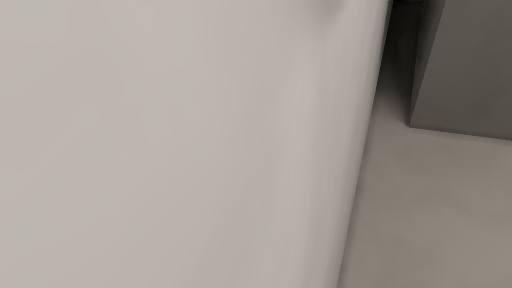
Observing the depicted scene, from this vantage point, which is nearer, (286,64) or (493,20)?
(286,64)

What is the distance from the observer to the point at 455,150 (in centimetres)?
171.7

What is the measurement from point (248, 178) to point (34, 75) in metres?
0.117

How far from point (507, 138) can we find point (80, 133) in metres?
2.156

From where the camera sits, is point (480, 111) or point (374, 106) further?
point (374, 106)

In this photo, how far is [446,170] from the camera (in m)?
1.654

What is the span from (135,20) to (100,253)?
5.9cm

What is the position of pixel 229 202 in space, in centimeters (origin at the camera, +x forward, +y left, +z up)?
(14.5, 1.3, -2.8)

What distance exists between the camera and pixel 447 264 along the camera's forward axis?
1377mm

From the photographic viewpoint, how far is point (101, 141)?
7.2 cm

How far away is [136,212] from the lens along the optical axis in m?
0.087

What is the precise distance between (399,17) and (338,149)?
8.297 ft

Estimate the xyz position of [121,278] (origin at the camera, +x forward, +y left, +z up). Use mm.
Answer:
(85, 38, -38)

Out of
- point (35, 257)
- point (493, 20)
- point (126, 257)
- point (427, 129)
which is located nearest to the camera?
point (35, 257)

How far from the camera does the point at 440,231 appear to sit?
1.469 m

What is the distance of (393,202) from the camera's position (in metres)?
1.602

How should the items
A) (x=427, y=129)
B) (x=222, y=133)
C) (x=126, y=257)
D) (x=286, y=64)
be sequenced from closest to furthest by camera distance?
1. (x=126, y=257)
2. (x=222, y=133)
3. (x=286, y=64)
4. (x=427, y=129)

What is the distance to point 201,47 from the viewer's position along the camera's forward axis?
0.103 metres

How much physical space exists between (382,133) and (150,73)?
1.974 m

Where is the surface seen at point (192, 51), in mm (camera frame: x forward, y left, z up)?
(99, 21, 30)

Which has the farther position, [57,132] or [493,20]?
[493,20]

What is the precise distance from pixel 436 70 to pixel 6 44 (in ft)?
5.815

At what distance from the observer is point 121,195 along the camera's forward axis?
0.264 feet
